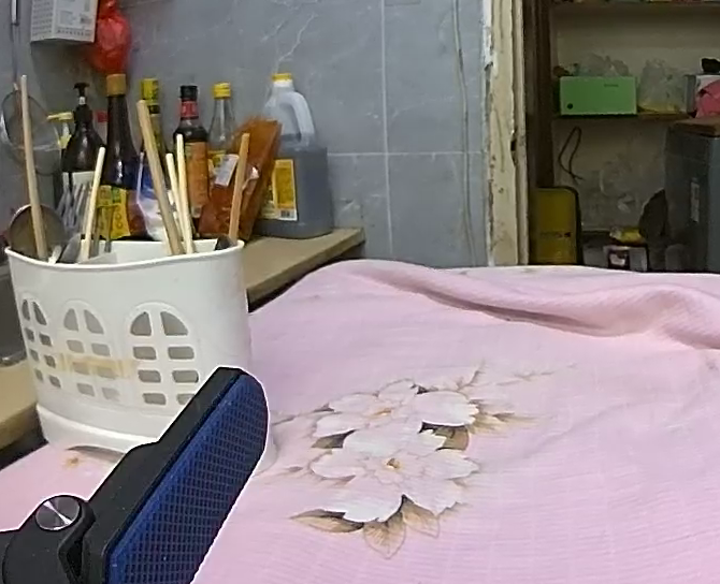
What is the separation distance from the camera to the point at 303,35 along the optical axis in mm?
1024

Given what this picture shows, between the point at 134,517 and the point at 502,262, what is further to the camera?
the point at 502,262

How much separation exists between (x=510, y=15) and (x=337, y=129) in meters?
0.33

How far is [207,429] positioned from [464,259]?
3.117 feet

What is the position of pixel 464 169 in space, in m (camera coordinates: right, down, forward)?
(0.159, -0.188, 0.991)

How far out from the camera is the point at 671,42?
1.94 metres

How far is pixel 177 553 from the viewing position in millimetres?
91

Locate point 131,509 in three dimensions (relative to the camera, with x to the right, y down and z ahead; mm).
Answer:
(-33, 31, 86)

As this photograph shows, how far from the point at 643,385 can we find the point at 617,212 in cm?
180.9

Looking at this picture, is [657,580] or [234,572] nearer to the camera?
[657,580]

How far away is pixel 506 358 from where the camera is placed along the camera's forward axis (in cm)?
50.1

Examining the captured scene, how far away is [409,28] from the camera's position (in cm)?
95.8

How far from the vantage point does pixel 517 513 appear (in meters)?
0.31

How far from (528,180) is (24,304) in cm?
82.8

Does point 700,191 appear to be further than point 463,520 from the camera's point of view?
Yes

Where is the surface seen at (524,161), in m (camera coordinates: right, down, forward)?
(0.259, -0.205, 1.004)

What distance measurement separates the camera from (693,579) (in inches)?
9.18

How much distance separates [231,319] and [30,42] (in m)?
0.92

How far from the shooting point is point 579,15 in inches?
80.24

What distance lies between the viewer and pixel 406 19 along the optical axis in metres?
0.96

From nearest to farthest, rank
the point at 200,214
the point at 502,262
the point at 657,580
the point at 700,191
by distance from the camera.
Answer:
the point at 657,580 → the point at 502,262 → the point at 200,214 → the point at 700,191

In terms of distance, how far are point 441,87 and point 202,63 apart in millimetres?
444

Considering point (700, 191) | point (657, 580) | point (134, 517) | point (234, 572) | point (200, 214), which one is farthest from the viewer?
point (700, 191)
